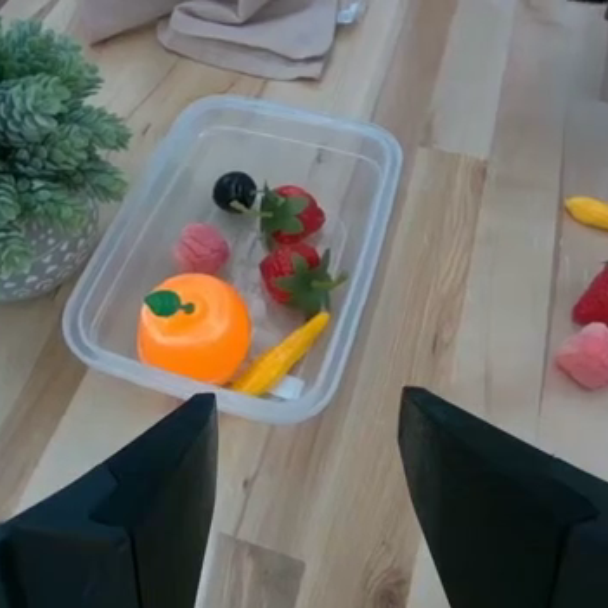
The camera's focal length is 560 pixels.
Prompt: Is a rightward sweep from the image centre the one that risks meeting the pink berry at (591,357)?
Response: Yes

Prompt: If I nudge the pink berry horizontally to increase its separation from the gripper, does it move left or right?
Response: Right

